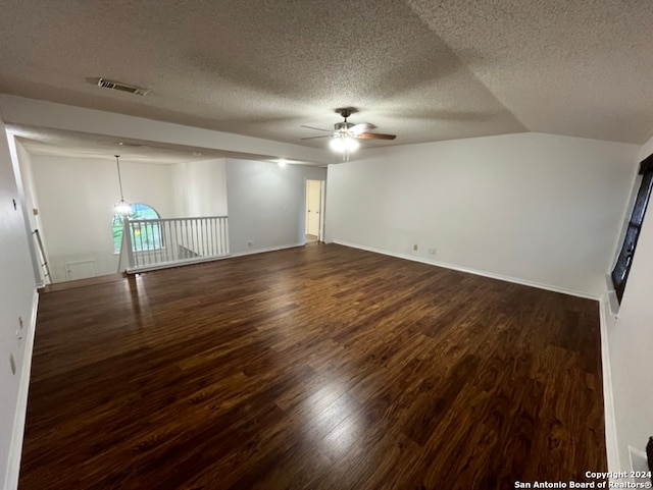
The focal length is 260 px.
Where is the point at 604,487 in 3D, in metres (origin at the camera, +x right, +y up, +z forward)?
(1.60, -1.40, 1.47)

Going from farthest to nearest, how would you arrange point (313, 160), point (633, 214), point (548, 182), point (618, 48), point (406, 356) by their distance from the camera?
point (313, 160) > point (548, 182) > point (633, 214) > point (406, 356) > point (618, 48)

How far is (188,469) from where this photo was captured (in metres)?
1.48

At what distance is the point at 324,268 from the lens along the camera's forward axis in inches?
210

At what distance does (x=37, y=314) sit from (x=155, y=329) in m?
1.56

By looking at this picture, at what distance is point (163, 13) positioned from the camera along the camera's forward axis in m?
1.40

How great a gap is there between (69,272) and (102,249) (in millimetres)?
1002

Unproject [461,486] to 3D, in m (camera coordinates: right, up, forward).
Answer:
(0.76, -1.36, 1.44)

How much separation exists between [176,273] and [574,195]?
6.83 m

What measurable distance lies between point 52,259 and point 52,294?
16.9 feet

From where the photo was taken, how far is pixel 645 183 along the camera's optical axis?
3352 millimetres

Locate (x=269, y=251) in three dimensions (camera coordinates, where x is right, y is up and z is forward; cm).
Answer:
(-149, -16, 671)

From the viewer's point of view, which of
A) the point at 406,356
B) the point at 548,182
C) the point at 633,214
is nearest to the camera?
the point at 406,356

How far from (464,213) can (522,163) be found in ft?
4.00

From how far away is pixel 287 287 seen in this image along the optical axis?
424cm

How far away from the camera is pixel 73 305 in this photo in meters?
3.35

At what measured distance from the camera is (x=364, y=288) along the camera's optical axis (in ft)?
14.0

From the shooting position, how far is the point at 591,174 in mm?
3879

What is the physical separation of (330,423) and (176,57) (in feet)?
9.52

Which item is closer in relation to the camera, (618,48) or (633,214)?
(618,48)

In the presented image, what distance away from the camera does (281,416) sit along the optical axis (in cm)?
185

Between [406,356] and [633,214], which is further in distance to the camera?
[633,214]
